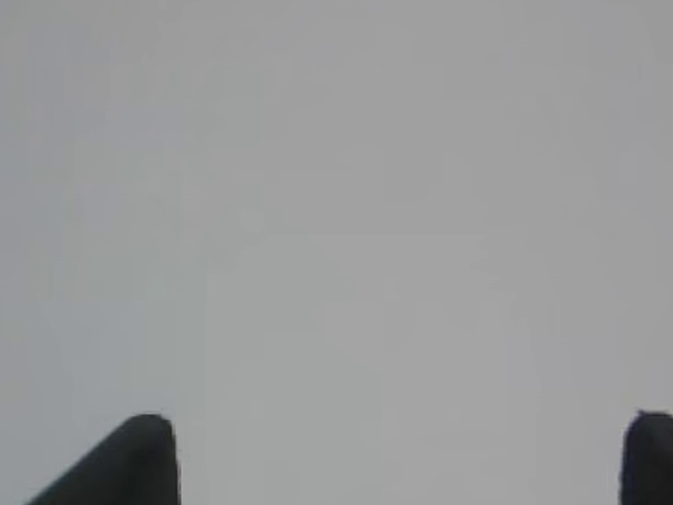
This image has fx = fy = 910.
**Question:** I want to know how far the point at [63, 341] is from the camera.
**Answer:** 536 millimetres.

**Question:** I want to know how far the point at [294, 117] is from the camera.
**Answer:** 527 millimetres.

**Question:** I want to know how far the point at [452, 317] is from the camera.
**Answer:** 605 millimetres.

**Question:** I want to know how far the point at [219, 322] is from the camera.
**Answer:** 559 millimetres.

